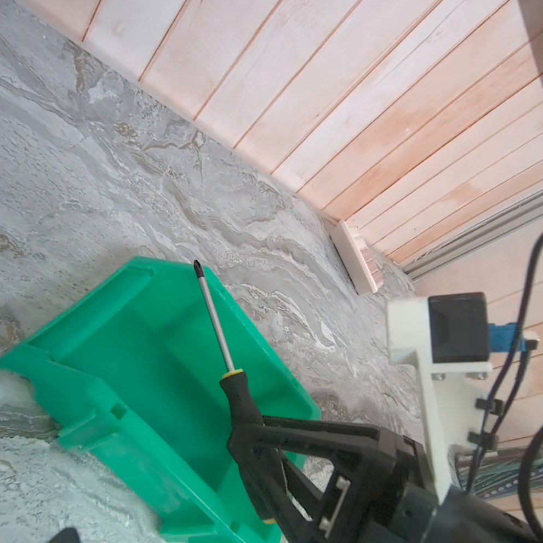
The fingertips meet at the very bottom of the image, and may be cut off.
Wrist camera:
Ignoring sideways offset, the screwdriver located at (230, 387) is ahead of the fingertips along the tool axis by 113 mm.
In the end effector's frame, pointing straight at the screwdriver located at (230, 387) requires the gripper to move down.
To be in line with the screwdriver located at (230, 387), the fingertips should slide 22 mm left.
